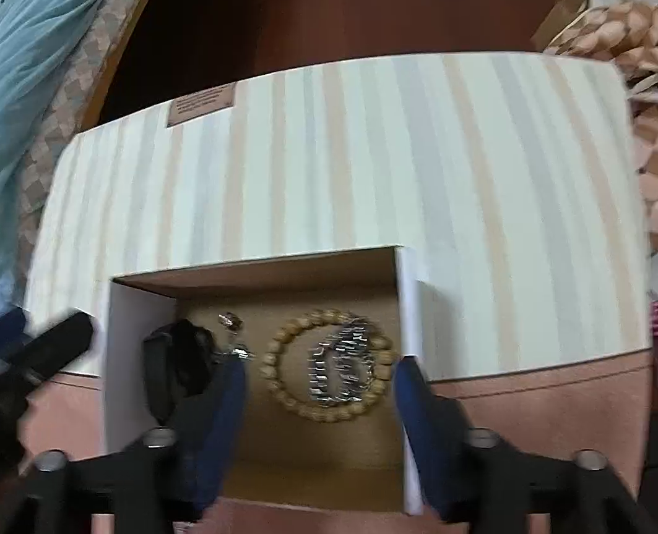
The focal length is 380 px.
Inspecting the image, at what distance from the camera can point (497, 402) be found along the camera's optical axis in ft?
0.65

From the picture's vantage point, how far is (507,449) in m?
0.07

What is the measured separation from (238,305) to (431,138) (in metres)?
0.17

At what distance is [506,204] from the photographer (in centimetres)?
22.3

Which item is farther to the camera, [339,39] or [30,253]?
[339,39]

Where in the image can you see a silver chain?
[340,366]

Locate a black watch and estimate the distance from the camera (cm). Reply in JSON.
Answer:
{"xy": [174, 361], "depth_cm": 21.1}

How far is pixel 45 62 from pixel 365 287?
21.29 inches

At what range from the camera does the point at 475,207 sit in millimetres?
228

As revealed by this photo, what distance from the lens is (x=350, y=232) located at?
24.7 centimetres

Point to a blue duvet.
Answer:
(0, 63)

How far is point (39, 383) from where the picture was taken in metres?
0.10

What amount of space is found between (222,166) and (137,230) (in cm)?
9.5

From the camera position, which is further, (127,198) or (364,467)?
(127,198)

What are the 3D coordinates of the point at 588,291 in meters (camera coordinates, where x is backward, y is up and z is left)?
(-0.196, -0.015, -0.161)

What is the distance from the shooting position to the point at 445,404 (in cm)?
9.1

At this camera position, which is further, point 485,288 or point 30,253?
point 30,253

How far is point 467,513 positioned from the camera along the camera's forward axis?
64mm

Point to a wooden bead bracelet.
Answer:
(279,345)

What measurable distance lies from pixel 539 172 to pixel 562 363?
0.12 m

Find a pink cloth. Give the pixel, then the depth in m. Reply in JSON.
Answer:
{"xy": [538, 403], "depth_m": 0.190}

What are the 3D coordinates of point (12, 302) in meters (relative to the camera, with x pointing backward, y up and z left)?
(-0.361, -0.045, 0.403)

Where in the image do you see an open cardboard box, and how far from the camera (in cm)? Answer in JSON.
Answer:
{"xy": [408, 293], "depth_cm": 15.7}
